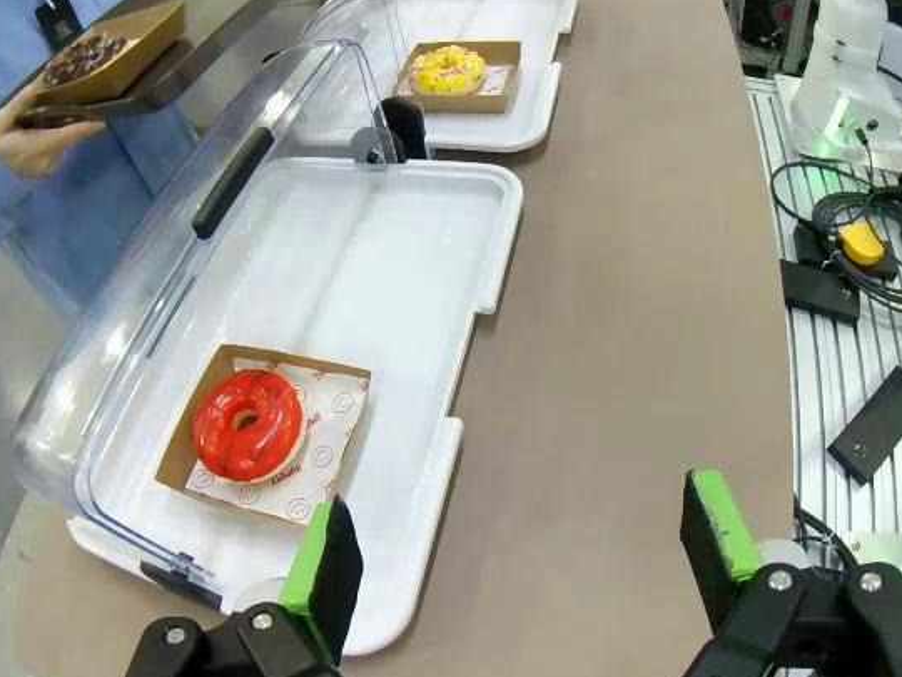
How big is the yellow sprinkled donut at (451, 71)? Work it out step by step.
Physical size ≈ 9.0 cm
Edge pixels: (411, 70), (485, 70)
Apparent size = 485 - 411 = 74 px
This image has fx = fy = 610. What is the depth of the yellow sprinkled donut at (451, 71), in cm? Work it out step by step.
Depth = focal length × physical size / apparent size = 610 × 9.0 / 74 = 74.2 cm
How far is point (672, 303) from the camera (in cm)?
50.1
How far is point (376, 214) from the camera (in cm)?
59.4
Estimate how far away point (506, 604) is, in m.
0.372
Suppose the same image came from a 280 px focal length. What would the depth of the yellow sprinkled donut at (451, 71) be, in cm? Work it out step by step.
Depth = focal length × physical size / apparent size = 280 × 9.0 / 74 = 34.1 cm
